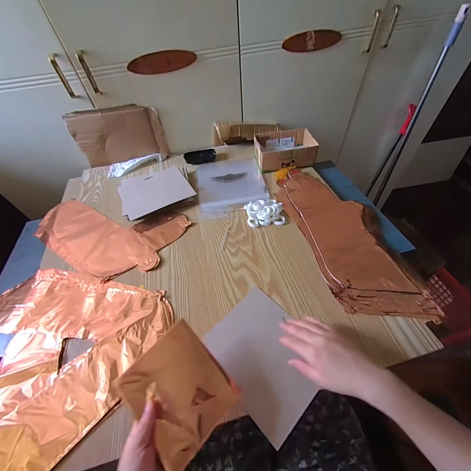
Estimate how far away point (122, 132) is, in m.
0.722
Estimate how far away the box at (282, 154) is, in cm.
72.8
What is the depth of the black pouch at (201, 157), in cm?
78.1
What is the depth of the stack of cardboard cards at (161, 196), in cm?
64.3
